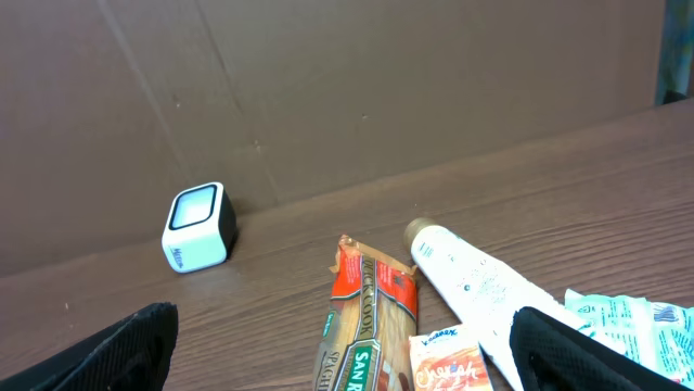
Laterally, the teal packet lies away from the gripper tips by 0.212 m to the right.
To be level with the teal packet, the gripper must still advance 0.110 m.
To grasp the gold cap, the jaws have to slide right.
Measured along the approach axis, the fingertips are short of the gold cap by 0.270 m.
